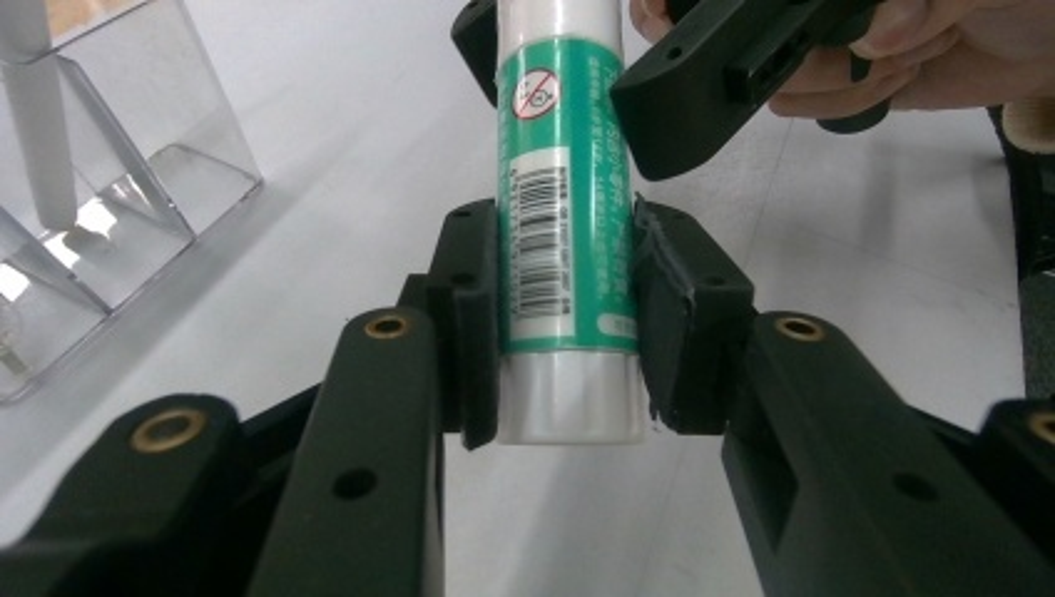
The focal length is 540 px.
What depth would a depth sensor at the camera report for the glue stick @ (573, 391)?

9 cm

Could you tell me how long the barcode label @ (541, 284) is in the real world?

3 cm

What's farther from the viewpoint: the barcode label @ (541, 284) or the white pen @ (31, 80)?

The white pen

